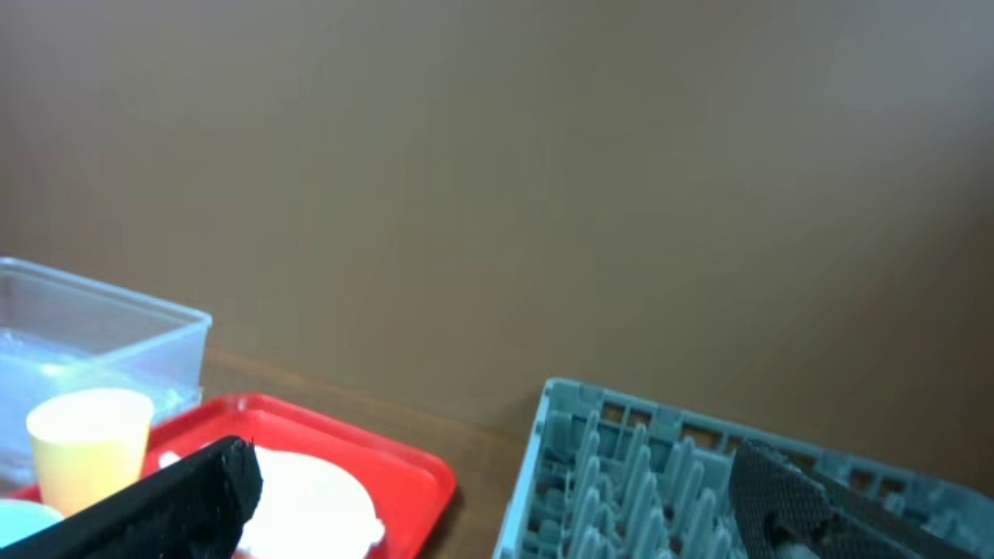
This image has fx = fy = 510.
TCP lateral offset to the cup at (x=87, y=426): left by 13 in
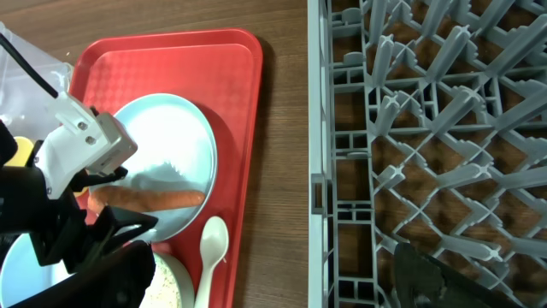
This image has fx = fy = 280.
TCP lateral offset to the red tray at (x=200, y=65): left by 4 in
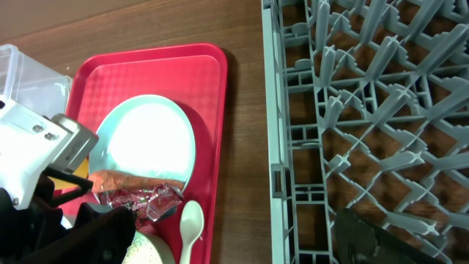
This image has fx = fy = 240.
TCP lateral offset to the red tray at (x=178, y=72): left by 3 in
